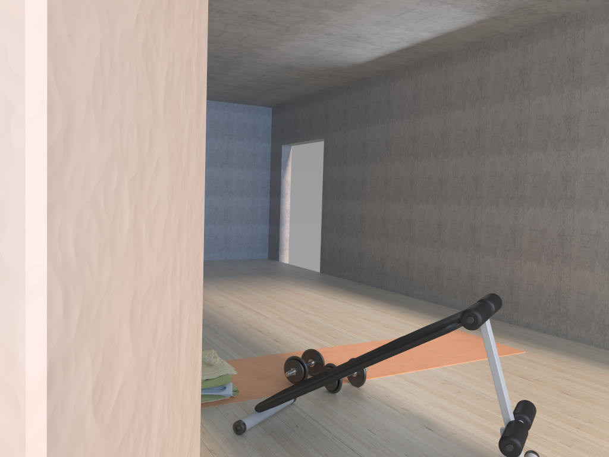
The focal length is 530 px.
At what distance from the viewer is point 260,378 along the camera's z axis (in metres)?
3.32

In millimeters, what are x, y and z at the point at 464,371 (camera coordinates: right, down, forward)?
(1086, 973, 3588)

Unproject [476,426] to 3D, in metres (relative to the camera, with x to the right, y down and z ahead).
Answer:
(0.88, 1.02, 2.71)

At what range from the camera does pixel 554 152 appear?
4.63 metres

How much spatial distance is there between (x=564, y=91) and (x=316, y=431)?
3641mm

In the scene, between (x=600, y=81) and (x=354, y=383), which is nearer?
(x=354, y=383)

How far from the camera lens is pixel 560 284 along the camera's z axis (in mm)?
4579

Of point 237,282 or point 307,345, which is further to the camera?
point 237,282

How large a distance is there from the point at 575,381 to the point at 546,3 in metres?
2.93

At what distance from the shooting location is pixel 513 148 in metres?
5.01

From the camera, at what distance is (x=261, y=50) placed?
588cm

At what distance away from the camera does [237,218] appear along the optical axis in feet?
31.0

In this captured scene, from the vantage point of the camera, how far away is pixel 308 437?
254 cm

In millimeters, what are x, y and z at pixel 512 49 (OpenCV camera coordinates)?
(1979, -1697, 5007)

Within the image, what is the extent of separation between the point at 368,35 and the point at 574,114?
2.05 metres

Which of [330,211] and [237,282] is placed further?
[330,211]

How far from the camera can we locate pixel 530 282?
485cm

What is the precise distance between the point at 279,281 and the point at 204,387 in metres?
4.29

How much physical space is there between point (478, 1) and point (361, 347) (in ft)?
9.57

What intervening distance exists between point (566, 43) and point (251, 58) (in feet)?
11.0

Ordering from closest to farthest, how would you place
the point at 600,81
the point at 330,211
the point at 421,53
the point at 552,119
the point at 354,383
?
the point at 354,383, the point at 600,81, the point at 552,119, the point at 421,53, the point at 330,211

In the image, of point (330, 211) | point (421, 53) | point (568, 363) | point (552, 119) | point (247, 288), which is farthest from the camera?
point (330, 211)

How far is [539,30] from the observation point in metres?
4.75
